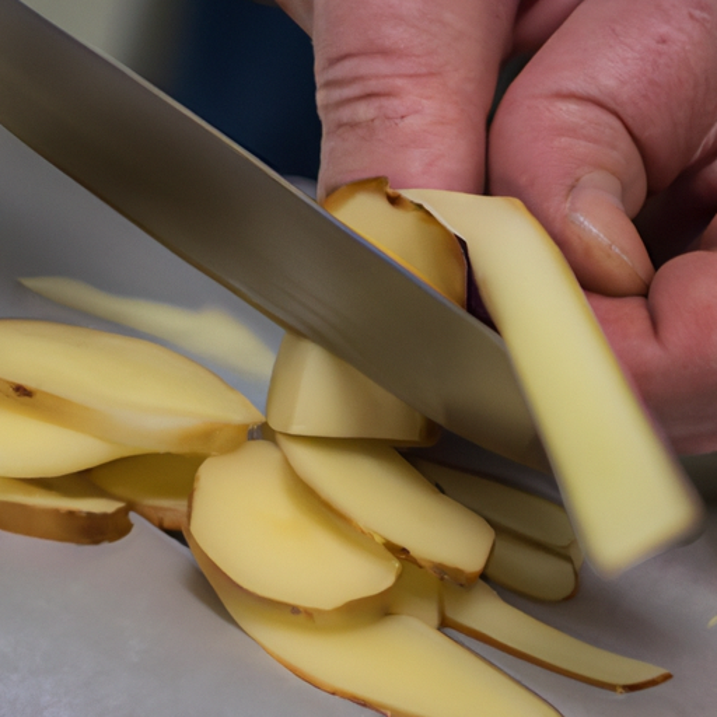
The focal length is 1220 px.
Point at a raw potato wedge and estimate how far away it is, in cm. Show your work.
Location: (573, 387)
Endpoints: (475, 196), (657, 549)
Size in pixels = √((657 - 475)² + (549 - 196)²) = 397 px
True size ≈ 5.0 cm
Depth = focal length × true size / size in pixels = 1220 × 5.0 / 397 = 15.4 cm
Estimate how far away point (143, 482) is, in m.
0.178
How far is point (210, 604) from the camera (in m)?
0.162
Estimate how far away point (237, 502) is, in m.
0.166
